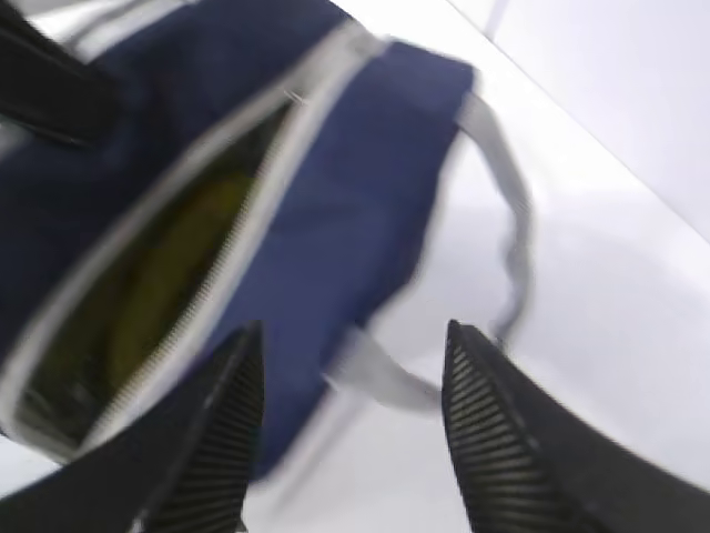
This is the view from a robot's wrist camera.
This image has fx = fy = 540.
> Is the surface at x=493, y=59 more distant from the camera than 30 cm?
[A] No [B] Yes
B
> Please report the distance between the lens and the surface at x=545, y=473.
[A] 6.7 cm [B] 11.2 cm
A
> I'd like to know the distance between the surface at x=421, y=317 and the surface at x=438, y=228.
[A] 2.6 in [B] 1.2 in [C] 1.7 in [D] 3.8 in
D
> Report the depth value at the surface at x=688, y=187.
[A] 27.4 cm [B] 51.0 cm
B
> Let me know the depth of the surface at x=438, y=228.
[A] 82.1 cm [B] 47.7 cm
B
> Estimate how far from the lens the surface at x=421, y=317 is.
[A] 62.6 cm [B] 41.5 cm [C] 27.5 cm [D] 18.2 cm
B
